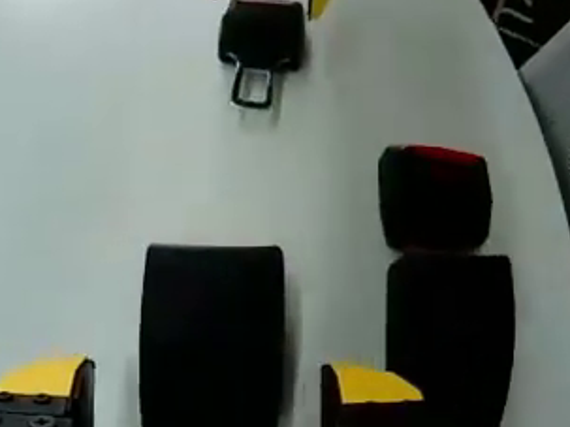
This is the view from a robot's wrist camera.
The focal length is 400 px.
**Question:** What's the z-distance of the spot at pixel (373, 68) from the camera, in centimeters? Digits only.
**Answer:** 22.1

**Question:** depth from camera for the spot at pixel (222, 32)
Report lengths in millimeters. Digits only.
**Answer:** 199

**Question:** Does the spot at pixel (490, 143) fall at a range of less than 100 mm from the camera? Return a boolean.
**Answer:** false

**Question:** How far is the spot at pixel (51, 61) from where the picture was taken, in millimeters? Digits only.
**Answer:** 199

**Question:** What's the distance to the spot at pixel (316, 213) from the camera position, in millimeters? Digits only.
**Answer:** 174

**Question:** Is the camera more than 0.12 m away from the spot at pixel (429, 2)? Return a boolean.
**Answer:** true

